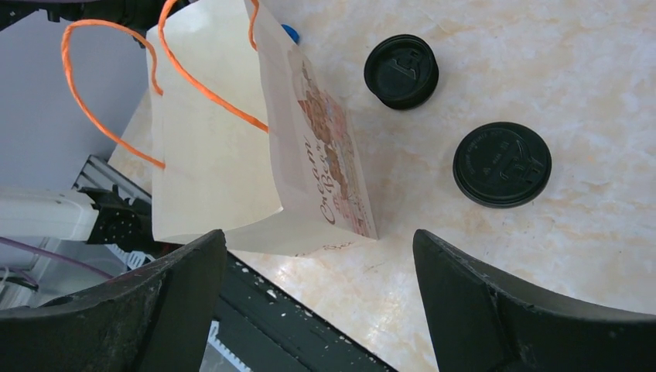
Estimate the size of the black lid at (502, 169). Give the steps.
Actual size ~ 8.6 cm
Edge pixels: (502, 122), (502, 207)
Size in the image = 207 - 122 = 85 px
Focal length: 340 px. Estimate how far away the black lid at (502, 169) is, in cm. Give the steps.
Distance from the camera = focal length * actual size / size in the image = 340 * 8.6 / 85 = 34.4 cm
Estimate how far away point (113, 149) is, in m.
0.784
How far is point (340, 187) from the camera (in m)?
0.367
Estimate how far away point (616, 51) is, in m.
0.402
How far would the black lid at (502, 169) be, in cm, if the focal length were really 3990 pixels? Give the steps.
Distance from the camera = focal length * actual size / size in the image = 3990 * 8.6 / 85 = 403.7 cm
